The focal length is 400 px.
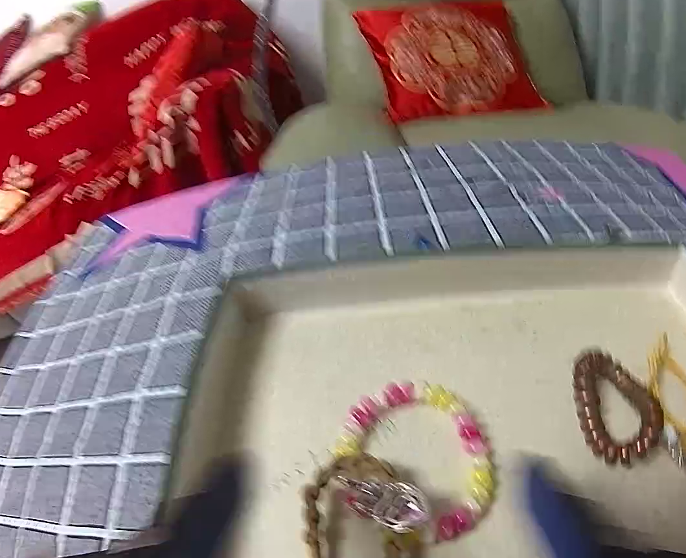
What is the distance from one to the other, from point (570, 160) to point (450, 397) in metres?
0.344

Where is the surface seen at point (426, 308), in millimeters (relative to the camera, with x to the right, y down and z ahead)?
(47, 16, 221)

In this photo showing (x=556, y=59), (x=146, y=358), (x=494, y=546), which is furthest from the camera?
(x=556, y=59)

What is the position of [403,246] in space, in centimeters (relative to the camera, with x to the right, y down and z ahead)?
(4.2, -2.3, 27.5)

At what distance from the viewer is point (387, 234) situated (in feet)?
0.953

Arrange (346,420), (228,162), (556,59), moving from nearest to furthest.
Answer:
(346,420), (228,162), (556,59)

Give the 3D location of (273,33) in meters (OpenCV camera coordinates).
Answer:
(-0.272, -0.918, 1.265)

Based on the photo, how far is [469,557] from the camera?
0.375ft

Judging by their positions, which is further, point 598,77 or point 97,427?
point 598,77

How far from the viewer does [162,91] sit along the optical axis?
85.6 cm

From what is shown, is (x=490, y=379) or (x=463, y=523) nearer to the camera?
(x=463, y=523)

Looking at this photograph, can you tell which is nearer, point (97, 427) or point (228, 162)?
point (97, 427)

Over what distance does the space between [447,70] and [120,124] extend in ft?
3.626

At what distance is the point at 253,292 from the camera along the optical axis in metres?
0.226

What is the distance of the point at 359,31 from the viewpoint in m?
0.936

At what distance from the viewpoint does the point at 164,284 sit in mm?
295

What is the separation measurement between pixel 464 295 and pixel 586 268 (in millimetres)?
79

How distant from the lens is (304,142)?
0.654m

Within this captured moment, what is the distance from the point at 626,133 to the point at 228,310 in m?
0.896

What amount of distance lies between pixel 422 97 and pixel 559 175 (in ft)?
1.992

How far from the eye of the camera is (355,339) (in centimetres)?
21.1

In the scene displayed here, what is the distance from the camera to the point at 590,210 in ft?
0.953

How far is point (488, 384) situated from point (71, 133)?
5.430ft
